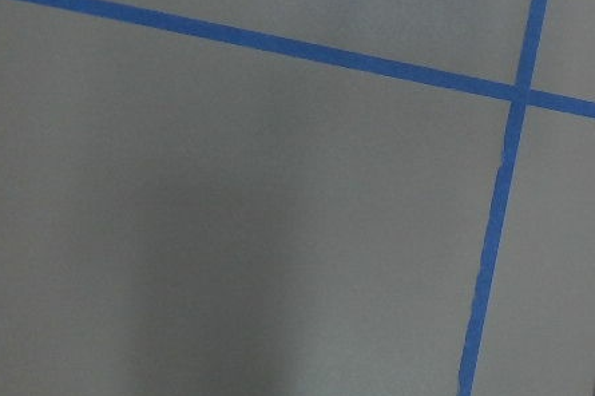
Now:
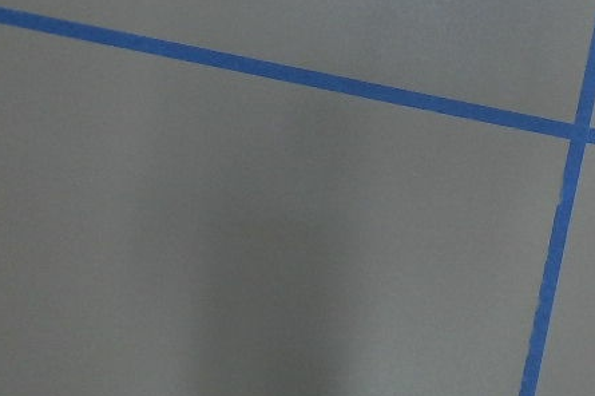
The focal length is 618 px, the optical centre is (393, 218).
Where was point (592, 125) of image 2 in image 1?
[533, 86]
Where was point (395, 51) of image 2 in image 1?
[331, 9]
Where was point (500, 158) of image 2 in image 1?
[441, 121]
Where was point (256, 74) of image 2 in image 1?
[185, 32]
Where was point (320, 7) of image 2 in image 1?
out of view
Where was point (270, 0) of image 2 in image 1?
out of view
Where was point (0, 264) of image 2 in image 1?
out of view
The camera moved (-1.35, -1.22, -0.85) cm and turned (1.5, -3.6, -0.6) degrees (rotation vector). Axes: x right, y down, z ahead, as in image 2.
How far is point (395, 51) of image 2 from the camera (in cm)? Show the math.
Same point in image 1: (331, 9)
Lens distortion: small
With the camera's turn undone = (331, 9) rotated by (-1.5, 3.6, 0.6) degrees = (372, 27)
Disparity in y = 27 - 51 = -24 px
Pixels from centre = 27 - 218 = -191 px
Depth = (focal length · move down - pixels from centre · move ahead) / disparity = (618 · (-1.22) - (-191) · (-0.85)) / (-24) = (-753.96 - 162.35) / (-24) = -916.31 / (-24) = 38.2 cm
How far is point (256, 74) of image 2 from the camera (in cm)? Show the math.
Same point in image 1: (185, 32)
Lens distortion: small
With the camera's turn undone = (185, 32) rotated by (-1.5, 3.6, 0.6) degrees = (231, 51)
Disparity in x = 231 - 256 = -25 px
Pixels from centre = 231 - 393 = -162 px
Depth = (focal length · move right - pixels from centre · move ahead) / disparity = (618 · (-1.35) - (-162) · (-0.85)) / (-25) = (-834.3 - 137.7) / (-25) = -972 / (-25) = 38.9 cm
